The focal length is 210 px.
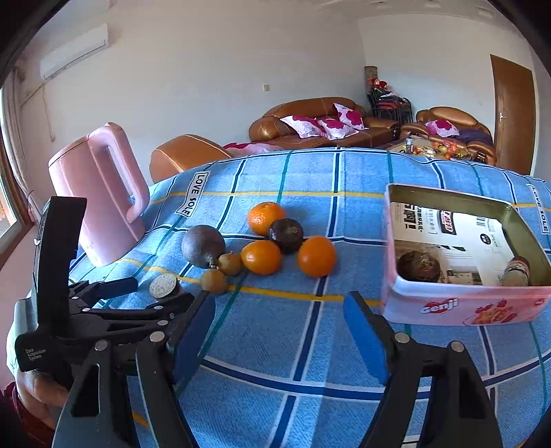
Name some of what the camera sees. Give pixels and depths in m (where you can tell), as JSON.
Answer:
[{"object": "tin", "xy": [465, 310]}, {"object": "biscuit", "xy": [164, 285], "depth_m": 0.181}, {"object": "dark round fruit", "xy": [418, 265], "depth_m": 0.150}]

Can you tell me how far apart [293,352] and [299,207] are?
0.19 meters

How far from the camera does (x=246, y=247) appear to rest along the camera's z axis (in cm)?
21.1

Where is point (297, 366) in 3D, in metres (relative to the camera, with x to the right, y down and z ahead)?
(0.014, 0.090, 0.128)

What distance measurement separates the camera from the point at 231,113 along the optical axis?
6.909 feet

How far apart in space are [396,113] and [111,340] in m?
4.03

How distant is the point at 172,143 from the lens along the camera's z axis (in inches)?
41.94

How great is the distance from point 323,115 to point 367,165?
2704mm

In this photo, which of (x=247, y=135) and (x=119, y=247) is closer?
(x=119, y=247)

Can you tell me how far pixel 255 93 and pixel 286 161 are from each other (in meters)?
2.48

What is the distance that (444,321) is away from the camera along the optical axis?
0.390 feet

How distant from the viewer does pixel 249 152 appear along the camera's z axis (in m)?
1.32

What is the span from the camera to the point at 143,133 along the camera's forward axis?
1.61 metres

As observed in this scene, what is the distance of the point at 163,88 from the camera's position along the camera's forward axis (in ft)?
4.97

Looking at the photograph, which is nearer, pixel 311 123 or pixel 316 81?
pixel 311 123

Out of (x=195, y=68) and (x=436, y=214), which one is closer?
(x=436, y=214)

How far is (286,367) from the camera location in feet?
0.42

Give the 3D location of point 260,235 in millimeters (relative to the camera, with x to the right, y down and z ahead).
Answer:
(-22, -2, 265)
